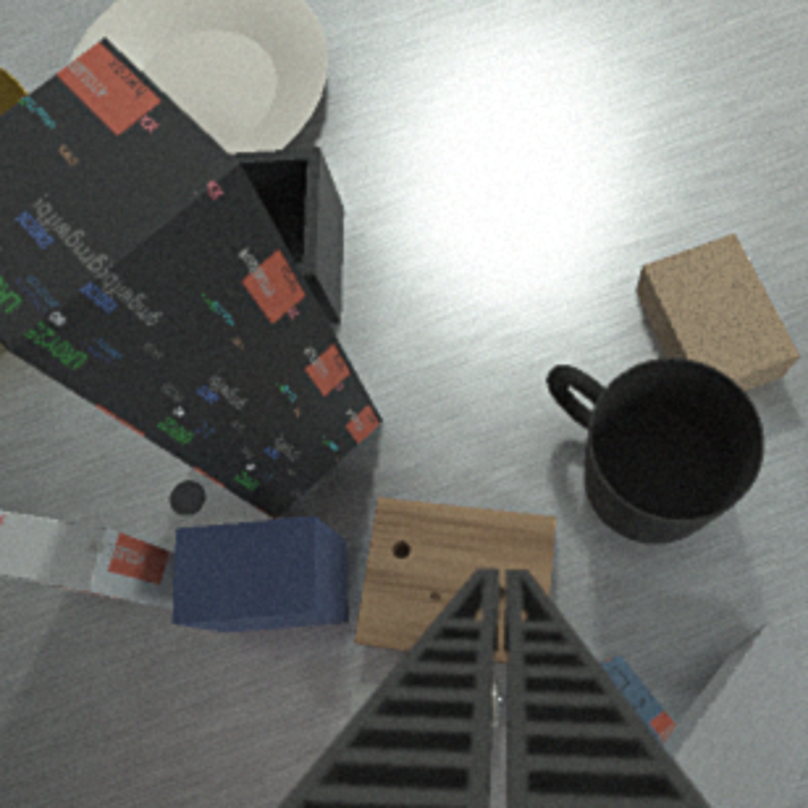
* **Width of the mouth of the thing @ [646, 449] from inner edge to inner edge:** 7.4 centimeters
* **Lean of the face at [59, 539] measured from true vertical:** 90 deg
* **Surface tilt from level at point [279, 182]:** 90 deg
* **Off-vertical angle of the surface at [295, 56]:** 67 deg
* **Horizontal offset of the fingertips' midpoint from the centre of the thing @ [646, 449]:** 11.2 centimeters
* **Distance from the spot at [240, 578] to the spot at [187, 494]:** 10.0 centimeters
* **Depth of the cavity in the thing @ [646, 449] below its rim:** 6.4 centimeters
